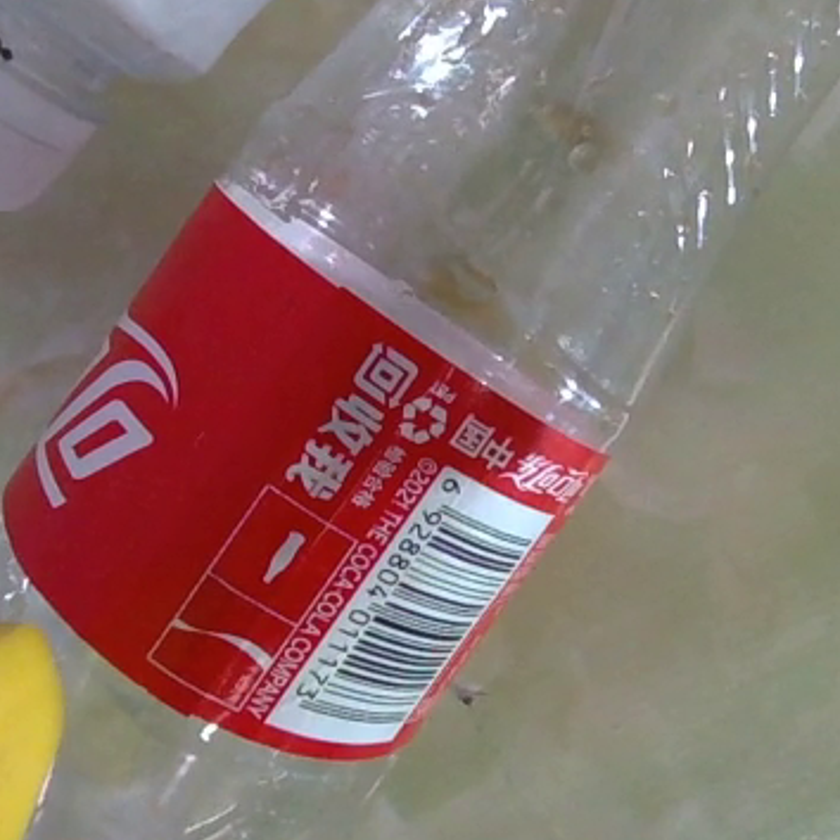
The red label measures 5cm across.
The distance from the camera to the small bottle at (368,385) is 9cm.
